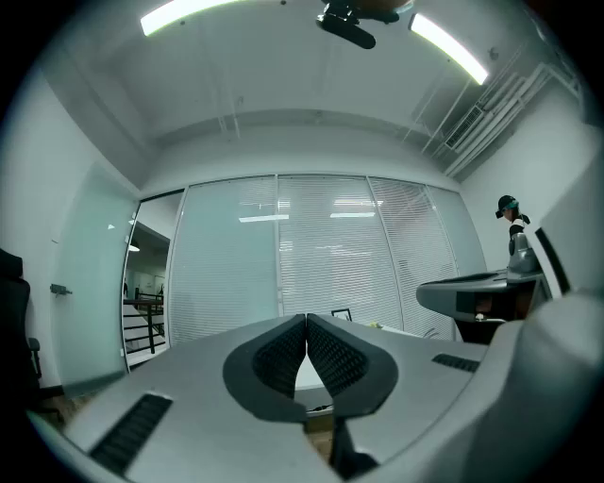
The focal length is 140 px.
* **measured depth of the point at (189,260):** 1.2m
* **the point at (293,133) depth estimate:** 1.8m
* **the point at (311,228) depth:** 1.3m
